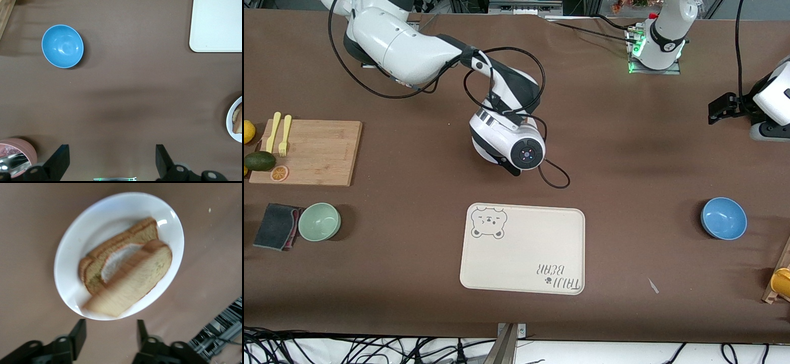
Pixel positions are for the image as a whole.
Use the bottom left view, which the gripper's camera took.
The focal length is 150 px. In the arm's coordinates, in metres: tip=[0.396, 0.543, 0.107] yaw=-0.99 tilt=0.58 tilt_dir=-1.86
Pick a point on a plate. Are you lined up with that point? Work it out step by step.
Plate: pixel (76, 247)
Spot straight below the gripper: (98, 298)
Offset right in the picture ≈ -0.015 m
Offset up in the picture ≈ 0.063 m
Picture right, in the arm's axes = (cos(yaw), sin(yaw)) = (cos(-0.99), sin(-0.99)) = (0.549, -0.836)
Picture up, in the arm's axes = (-sin(yaw), cos(yaw)) = (0.836, 0.549)
Move = offset right × picture right + offset up × picture up = -0.015 × (0.549, -0.836) + 0.063 × (0.836, 0.549) = (0.044, 0.047) m
Target = tip + move = (0.396, 0.543) + (0.044, 0.047) = (0.440, 0.590) m
Distance to move = √(0.044² + 0.047²) = 0.064 m
Lined up (within 0.02 m)? 0.064 ≥ 0.02, so no
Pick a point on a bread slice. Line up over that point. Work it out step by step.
Bread slice: pixel (130, 285)
Spot straight below the gripper: (98, 298)
Offset right in the picture ≈ 0.041 m
Offset up in the picture ≈ 0.019 m
Picture right, in the arm's axes = (cos(yaw), sin(yaw)) = (cos(-0.99), sin(-0.99)) = (0.549, -0.836)
Picture up, in the arm's axes = (-sin(yaw), cos(yaw)) = (0.836, 0.549)
Move = offset right × picture right + offset up × picture up = 0.041 × (0.549, -0.836) + 0.019 × (0.836, 0.549) = (0.038, -0.024) m
Target = tip + move = (0.396, 0.543) + (0.038, -0.024) = (0.434, 0.519) m
Distance to move = √(0.038² + (-0.024)²) = 0.045 m
Lined up before the move (within 0.02 m)? 0.045 ≥ 0.02, so no
